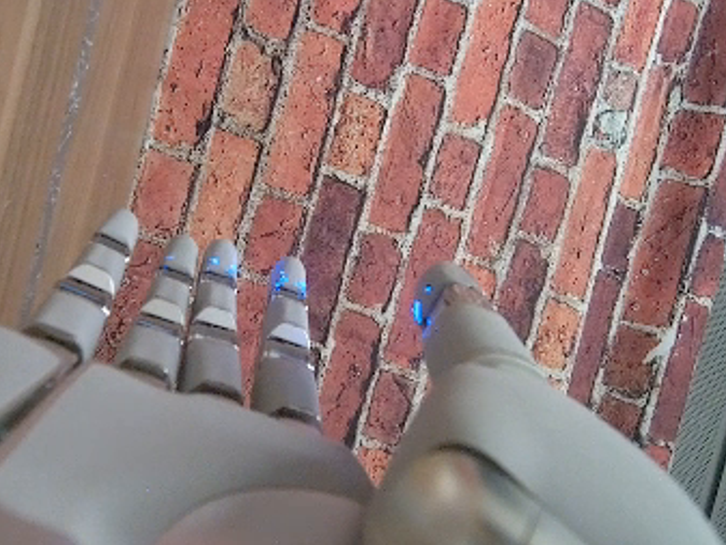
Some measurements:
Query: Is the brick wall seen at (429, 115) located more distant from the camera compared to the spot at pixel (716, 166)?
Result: No
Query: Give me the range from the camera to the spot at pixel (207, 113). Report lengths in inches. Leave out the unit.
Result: 20.9
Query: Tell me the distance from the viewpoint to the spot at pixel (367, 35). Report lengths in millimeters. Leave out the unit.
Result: 594
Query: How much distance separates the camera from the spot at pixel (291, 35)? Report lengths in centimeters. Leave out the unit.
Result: 56.2
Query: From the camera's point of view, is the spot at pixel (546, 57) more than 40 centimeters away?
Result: Yes
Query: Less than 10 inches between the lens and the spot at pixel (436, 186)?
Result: No
